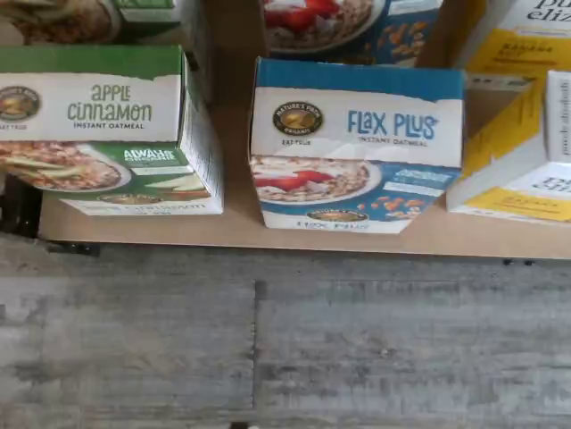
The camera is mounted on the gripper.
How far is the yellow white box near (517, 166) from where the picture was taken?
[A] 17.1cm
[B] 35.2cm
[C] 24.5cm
[B] 35.2cm
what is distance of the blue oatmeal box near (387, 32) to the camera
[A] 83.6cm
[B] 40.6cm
[B] 40.6cm
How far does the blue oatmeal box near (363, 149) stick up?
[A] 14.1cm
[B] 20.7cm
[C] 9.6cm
[B] 20.7cm
